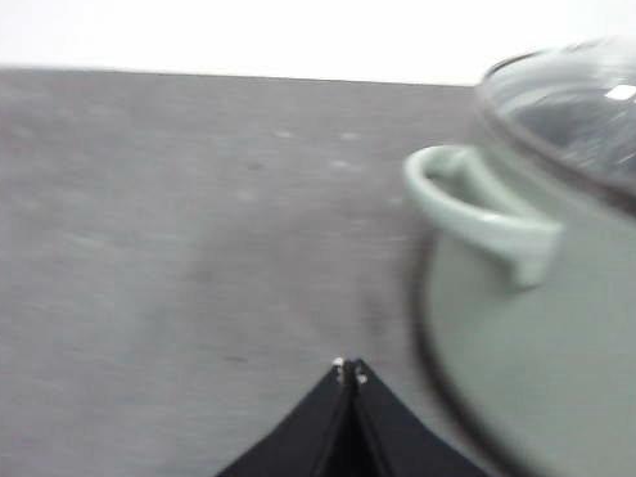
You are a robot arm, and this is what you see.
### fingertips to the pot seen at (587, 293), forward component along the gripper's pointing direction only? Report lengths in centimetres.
7.8 centimetres

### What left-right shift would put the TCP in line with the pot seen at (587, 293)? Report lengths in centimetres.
right: 8.0 centimetres

